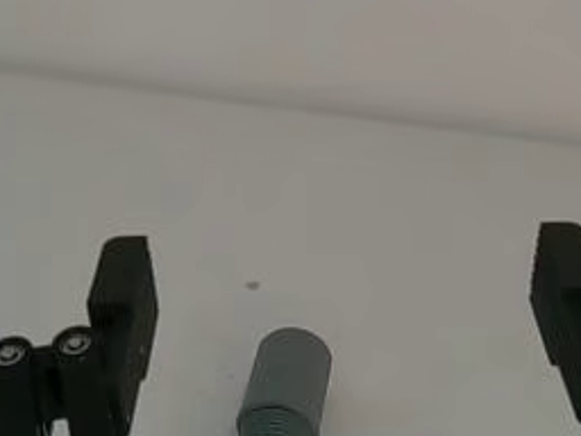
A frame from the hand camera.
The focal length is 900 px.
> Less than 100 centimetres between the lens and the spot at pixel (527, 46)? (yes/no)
Yes.
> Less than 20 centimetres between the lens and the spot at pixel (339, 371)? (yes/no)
No.
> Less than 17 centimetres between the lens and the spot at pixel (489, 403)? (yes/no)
No.
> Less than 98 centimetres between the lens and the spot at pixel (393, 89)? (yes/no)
Yes.
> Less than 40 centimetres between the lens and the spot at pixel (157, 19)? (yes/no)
No.
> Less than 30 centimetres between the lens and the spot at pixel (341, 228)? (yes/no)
No.
